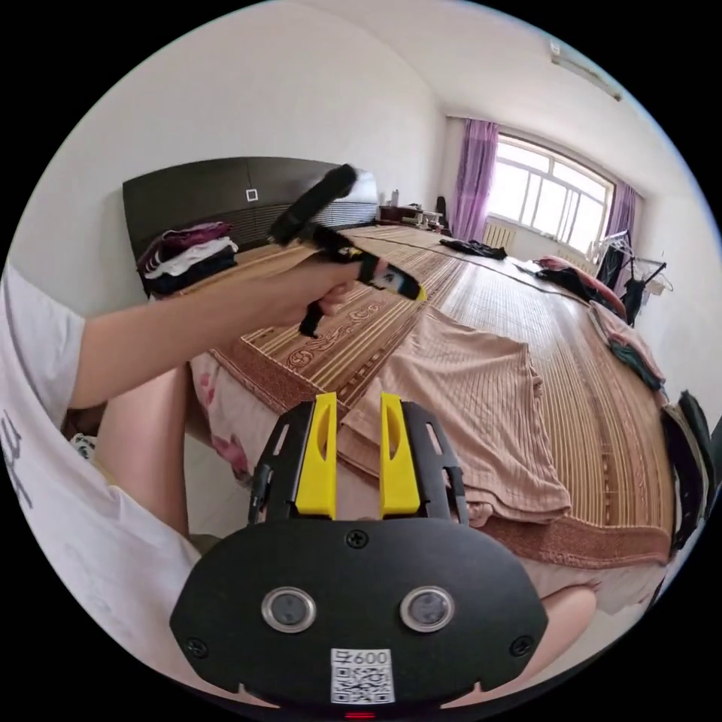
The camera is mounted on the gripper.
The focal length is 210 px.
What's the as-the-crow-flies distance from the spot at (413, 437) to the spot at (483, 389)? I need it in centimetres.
27.1 cm
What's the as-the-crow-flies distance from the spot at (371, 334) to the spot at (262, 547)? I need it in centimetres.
38.0 cm
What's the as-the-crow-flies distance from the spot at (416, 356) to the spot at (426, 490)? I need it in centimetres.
29.2 cm
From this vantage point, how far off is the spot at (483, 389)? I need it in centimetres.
29.7 cm
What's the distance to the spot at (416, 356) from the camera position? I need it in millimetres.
340 mm
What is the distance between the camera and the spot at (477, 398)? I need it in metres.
0.285 m
